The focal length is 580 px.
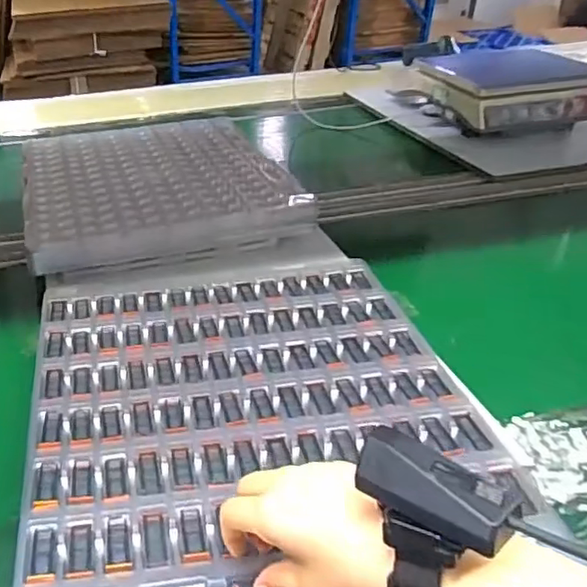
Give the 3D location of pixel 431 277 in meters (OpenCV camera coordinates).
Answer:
(0.526, -0.088, 2.613)

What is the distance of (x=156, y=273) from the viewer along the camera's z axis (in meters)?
0.74

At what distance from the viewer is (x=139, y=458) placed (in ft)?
1.59

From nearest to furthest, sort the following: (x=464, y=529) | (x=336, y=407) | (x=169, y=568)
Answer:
1. (x=464, y=529)
2. (x=169, y=568)
3. (x=336, y=407)

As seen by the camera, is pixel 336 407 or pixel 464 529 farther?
pixel 336 407

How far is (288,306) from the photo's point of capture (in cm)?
67.4

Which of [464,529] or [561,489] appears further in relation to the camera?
[561,489]

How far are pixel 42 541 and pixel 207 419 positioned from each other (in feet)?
0.56

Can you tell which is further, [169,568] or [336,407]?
[336,407]

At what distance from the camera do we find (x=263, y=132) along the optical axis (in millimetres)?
1441

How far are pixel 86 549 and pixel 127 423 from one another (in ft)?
0.39

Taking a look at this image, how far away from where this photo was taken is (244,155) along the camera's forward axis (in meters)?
0.92

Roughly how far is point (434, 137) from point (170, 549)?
1.08 meters

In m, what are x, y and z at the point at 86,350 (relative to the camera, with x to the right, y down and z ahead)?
(-0.222, 0.059, 0.584)

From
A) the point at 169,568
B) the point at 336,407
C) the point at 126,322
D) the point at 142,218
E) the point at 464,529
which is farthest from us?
the point at 142,218

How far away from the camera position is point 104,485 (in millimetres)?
461

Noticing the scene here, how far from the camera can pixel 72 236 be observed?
0.69 meters

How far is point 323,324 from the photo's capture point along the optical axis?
65.8 centimetres

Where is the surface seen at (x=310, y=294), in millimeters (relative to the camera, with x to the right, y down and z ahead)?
(10, -4, 695)

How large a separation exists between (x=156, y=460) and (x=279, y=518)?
164 mm

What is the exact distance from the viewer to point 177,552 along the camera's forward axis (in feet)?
1.41

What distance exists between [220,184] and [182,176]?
0.219 ft

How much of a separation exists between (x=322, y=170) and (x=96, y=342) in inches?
39.31
